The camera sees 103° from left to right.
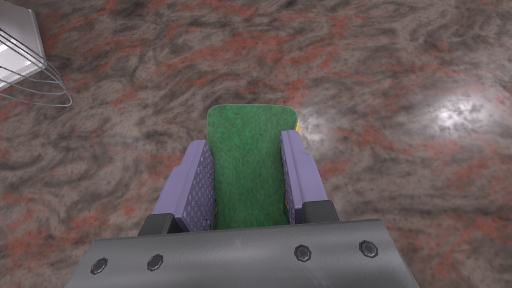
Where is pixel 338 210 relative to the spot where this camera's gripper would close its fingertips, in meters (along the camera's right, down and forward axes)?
(0.357, 0.274, 0.736)

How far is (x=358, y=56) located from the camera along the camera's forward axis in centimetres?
106.4

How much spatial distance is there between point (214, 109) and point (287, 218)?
8.5cm

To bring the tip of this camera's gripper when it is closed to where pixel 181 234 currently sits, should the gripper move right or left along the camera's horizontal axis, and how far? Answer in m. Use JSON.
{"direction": "left", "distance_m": 0.019}

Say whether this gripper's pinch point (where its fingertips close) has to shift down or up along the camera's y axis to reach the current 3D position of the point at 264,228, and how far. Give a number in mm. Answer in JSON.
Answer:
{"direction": "down", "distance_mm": 17}

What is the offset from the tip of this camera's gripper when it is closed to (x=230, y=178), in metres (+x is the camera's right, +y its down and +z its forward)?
(-0.011, 0.012, -0.005)

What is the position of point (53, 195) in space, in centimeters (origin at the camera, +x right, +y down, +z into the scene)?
(-101.7, 25.9, 102.2)

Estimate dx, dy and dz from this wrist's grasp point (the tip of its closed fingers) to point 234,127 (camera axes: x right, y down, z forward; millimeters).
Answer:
(-9, -20, 6)

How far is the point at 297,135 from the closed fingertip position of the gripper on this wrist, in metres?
0.037

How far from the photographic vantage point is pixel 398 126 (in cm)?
94.0

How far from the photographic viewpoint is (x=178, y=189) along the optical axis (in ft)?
0.297

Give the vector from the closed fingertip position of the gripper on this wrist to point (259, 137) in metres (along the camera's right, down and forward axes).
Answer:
(0.008, -0.014, 0.001)

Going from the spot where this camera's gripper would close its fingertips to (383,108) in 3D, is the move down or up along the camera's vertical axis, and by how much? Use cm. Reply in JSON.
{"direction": "up", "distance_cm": 17.9}

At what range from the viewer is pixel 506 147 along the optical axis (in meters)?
0.868

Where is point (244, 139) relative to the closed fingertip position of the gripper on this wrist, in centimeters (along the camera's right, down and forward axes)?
(-0.2, -1.2, 0.3)

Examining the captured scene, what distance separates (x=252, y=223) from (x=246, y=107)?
0.246ft

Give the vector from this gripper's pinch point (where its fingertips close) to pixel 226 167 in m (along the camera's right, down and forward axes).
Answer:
(-0.013, 0.005, -0.003)

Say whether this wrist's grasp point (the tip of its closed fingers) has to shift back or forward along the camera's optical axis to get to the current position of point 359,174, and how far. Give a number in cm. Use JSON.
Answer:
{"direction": "forward", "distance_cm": 76.8}

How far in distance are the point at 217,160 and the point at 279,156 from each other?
0.039m

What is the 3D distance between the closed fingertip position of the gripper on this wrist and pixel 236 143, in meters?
0.013
